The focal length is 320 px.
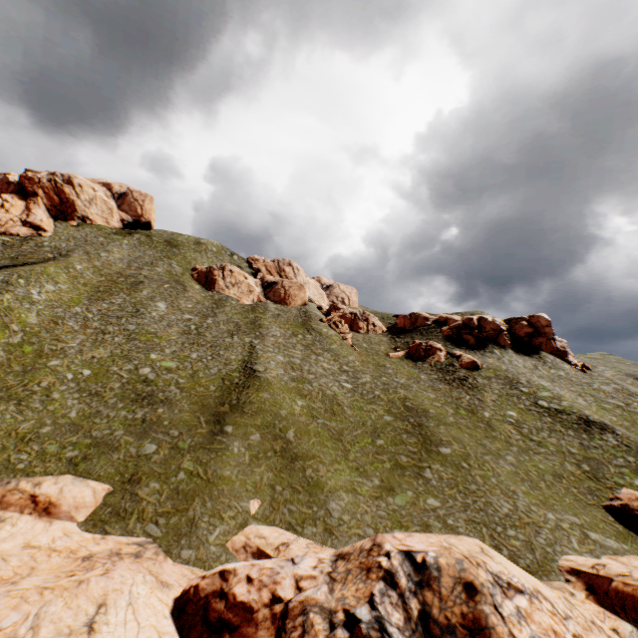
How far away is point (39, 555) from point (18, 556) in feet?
2.78

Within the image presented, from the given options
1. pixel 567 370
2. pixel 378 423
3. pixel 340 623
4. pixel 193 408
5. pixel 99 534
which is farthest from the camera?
pixel 567 370

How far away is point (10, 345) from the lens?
33.9 metres

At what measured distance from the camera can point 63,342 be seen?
37969 millimetres

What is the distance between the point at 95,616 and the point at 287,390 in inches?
1018

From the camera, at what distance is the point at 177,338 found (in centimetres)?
4534

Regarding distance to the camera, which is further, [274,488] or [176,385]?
[176,385]

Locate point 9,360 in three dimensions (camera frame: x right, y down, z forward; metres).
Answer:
(-31.60, 4.22, 32.56)

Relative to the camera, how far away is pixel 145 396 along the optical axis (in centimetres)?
3319

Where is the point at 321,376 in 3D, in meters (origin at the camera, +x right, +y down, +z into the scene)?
(0.34, 7.75, 43.16)

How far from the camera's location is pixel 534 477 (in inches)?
1159

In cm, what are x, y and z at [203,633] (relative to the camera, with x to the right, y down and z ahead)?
(-476, 1301, 1320)

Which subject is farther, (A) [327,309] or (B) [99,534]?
(A) [327,309]

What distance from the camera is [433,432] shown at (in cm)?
3403

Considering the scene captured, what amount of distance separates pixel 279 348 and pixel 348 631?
36993mm

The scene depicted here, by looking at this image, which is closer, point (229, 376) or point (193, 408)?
point (193, 408)

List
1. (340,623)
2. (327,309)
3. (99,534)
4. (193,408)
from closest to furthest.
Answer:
(340,623), (99,534), (193,408), (327,309)

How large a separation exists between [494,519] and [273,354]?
30549 mm

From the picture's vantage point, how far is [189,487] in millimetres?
23141

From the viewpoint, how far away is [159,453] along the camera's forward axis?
26203 mm

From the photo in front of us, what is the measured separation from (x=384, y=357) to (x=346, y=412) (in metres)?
20.0

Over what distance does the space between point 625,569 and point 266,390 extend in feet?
98.6

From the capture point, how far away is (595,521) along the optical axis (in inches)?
995
